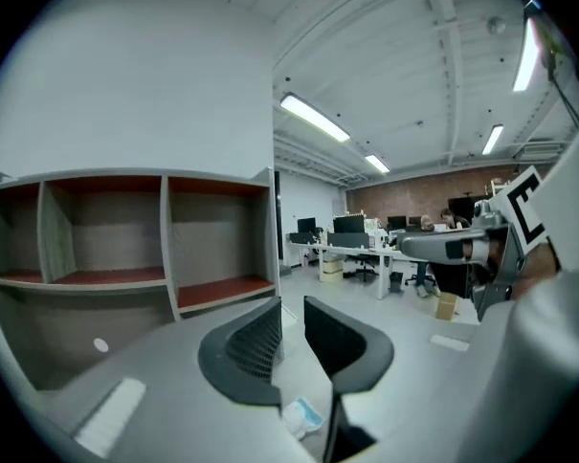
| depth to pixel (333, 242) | 264.8 cm |
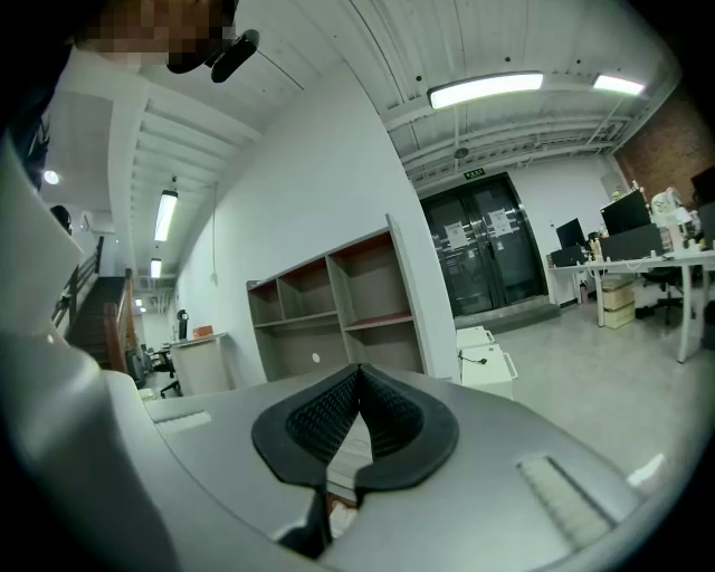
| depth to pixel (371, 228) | 65.7 cm |
